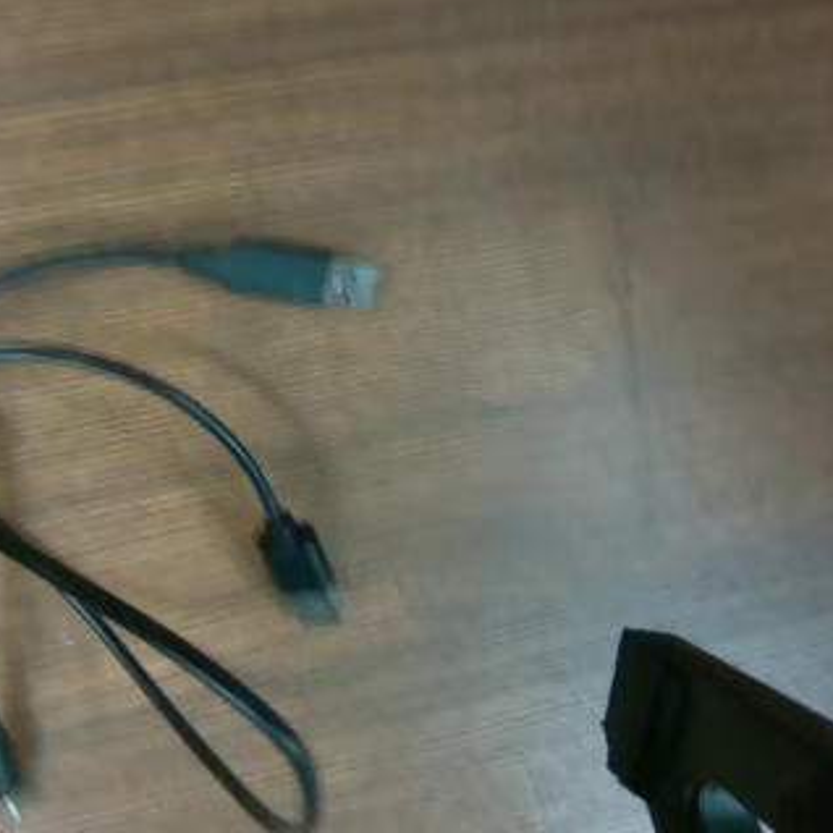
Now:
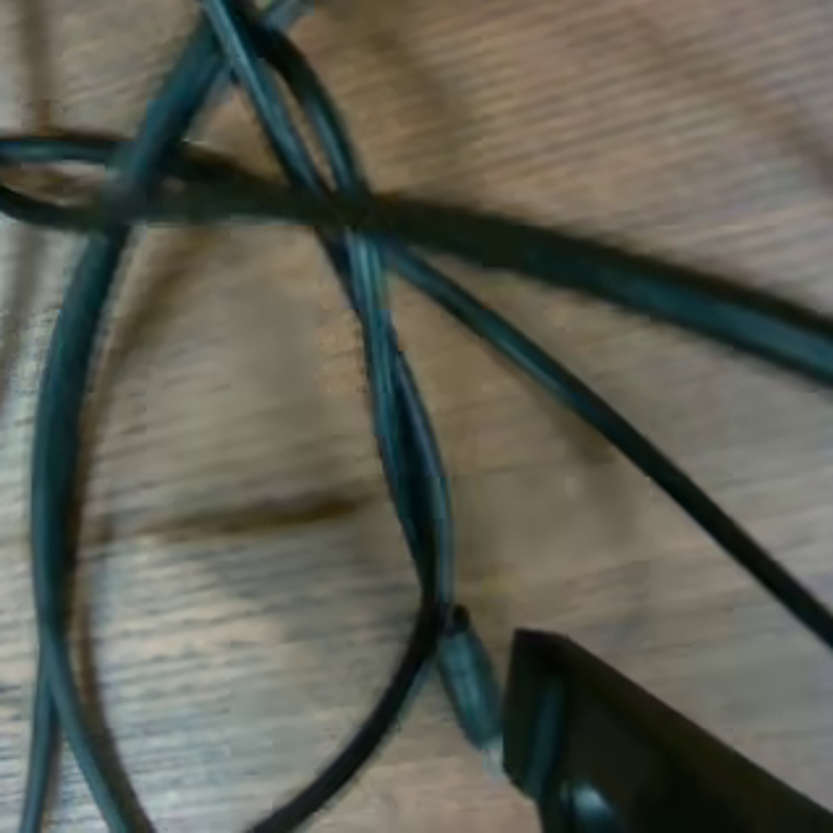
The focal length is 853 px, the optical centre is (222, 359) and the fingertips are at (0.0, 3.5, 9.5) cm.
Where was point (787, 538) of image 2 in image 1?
[169, 671]
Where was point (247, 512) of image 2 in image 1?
out of view
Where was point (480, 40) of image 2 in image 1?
[21, 397]
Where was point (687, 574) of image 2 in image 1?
[121, 694]
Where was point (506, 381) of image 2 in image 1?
[31, 583]
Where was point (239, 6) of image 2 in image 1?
out of view
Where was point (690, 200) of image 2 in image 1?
[123, 485]
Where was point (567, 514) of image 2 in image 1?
[60, 656]
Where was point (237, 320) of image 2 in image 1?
out of view
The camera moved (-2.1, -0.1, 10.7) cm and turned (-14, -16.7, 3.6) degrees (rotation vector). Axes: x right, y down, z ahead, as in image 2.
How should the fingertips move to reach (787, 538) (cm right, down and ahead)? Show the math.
Match in image 1: (169, 671)
Lens distortion: small
Corrected for the turn = (169, 671) rotated by (14, 16.7, -3.6) degrees = (431, 449)
Disparity in x = 431 - 787 = -356 px
Pixels from centre = 431 - 222 = 209 px
Depth = (focal length * move right - pixels from centre * move ahead) / disparity = (853 * (-2.1) - 209 * 10.7) / (-356) = (-1791.3 - 2236.3) / (-356) = -4027.6 / (-356) = 11.3 cm
Right of the camera = (x - centre x) * depth / focal length = (787 - 222) * 11.3 / 853 = 7.5 cm
Down from the camera = (y - centre y) * depth / focal length = (538 - 359) * 11.3 / 853 = 2.4 cm
Offset = (right, down, depth) - fingertips = (7.5, 2.4, 11.3) - (0.0, 3.5, 9.5) = (7.5, -1.1, 1.8) cm
Would the fingertips close on that exact spot? no
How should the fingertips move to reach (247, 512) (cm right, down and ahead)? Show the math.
Match in image 1: out of view, so can't triangulate
Depth: about 12.7 cm
Right of the camera = (x - centre x) * depth / focal length = (247 - 222) * 12.7 / 853 = 0.4 cm
Down from the camera = (y - centre y) * depth / focal length = (512 - 359) * 12.7 / 853 = 2.3 cm
Offset = (right, down, depth) - fingertips = (0.4, 2.3, 12.7) - (0.0, 3.5, 9.5) = (0.4, -1.2, 3.2) cm
Would the fingertips close on that exact spot? no
